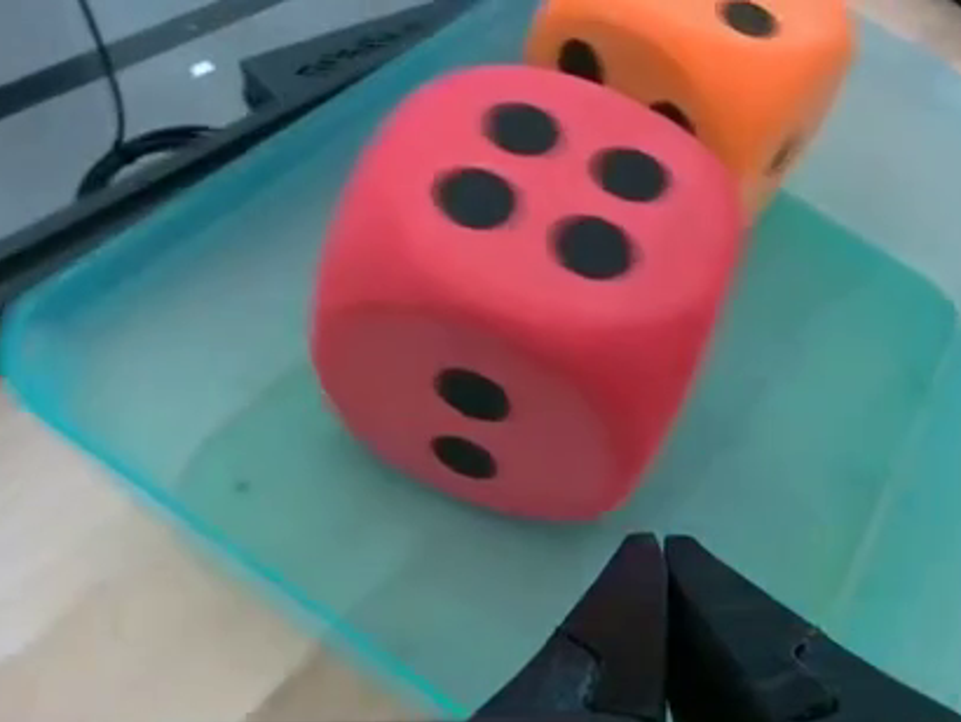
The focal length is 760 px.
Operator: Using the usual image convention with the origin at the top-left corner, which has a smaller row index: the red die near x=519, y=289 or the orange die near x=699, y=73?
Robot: The orange die
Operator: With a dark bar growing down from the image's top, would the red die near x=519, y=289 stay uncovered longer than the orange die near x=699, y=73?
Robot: Yes
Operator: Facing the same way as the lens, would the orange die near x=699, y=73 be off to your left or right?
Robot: Right
